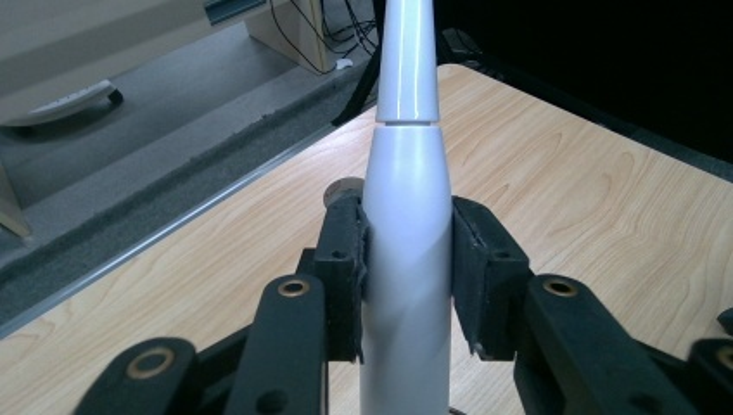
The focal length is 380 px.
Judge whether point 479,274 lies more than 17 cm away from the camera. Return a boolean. False
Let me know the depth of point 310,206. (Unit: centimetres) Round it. 35 cm.
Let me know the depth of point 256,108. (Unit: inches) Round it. 56 in.
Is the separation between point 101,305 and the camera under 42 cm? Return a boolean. True
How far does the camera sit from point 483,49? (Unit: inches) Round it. 54 in.
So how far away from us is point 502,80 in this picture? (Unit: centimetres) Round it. 137 cm.
